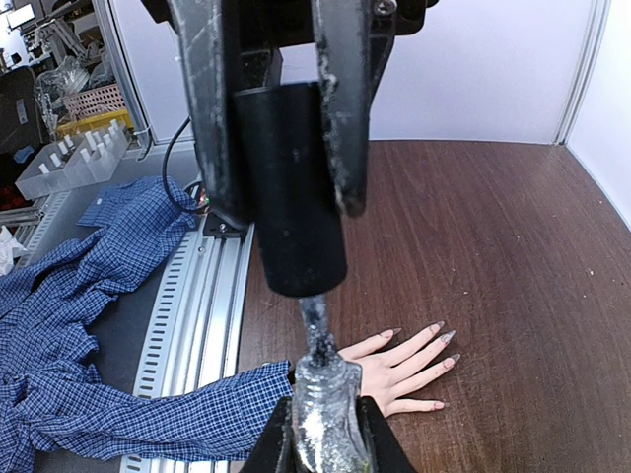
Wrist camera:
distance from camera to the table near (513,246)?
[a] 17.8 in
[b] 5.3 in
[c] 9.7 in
[a]
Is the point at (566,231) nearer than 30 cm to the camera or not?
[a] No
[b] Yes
[a]
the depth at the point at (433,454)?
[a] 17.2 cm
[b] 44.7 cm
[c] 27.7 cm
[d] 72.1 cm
[c]
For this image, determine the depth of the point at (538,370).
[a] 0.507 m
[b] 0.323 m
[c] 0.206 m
[b]
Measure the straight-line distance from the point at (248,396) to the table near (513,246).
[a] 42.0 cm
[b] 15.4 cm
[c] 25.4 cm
[a]
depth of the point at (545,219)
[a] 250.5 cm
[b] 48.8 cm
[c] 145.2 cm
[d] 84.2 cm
[b]
